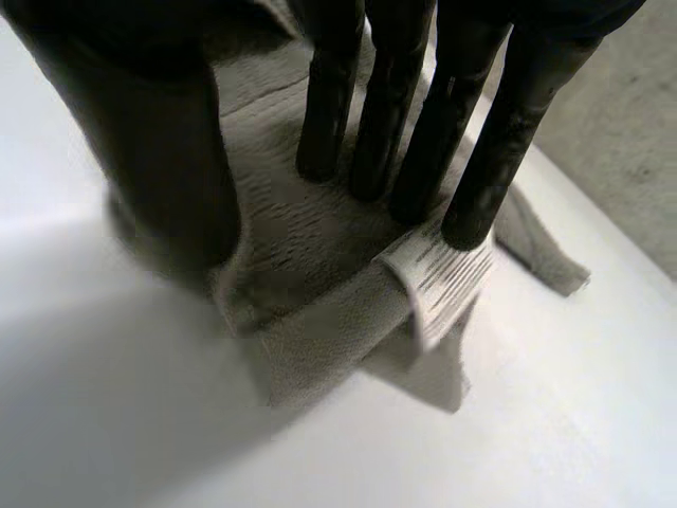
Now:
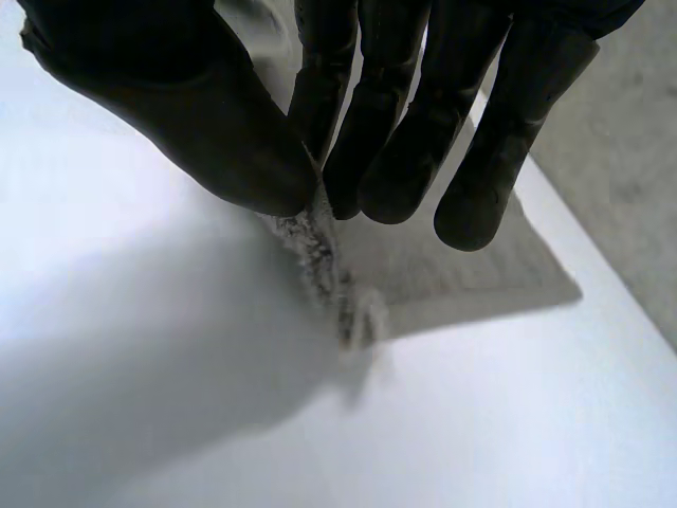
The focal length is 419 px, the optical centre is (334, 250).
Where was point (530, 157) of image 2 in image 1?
[544, 155]
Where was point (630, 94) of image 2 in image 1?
[629, 91]
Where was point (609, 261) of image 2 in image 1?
[631, 237]
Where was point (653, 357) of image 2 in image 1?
out of view
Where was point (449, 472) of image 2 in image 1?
[574, 427]
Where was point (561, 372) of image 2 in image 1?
[626, 334]
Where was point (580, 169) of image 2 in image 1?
[592, 160]
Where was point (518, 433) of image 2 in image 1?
[612, 389]
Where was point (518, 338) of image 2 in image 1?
[587, 309]
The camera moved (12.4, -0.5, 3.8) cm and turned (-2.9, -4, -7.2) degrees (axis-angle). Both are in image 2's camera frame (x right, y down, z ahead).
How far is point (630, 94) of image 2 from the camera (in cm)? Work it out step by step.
In image 1: (629, 91)
Lens distortion: small
Corrected for the turn = (629, 91) rotated by (2.9, 4, 7.2) degrees = (702, 100)
Shift in x = 702 − 630 = 72 px
Pixels from centre = 702 − 334 = 368 px
Depth = (focal length × move right − pixels from centre × move ahead) ÷ shift = (419 × 12.4 − 368 × 3.8) ÷ 72 = (5195.6 − 1398.4) ÷ 72 = 3797.2 ÷ 72 = 52.7 cm
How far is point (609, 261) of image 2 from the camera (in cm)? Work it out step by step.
In image 1: (631, 237)
Lens distortion: small
Corrected for the turn = (631, 237) rotated by (2.9, 4, 7.2) degrees = (678, 256)
Shift in x = 678 − 609 = 69 px
Pixels from centre = 678 − 334 = 344 px
Depth = (focal length × move right − pixels from centre × move ahead) ÷ shift = (419 × 12.4 − 344 × 3.8) ÷ 69 = (5195.6 − 1307.2) ÷ 69 = 3888.4 ÷ 69 = 56.4 cm
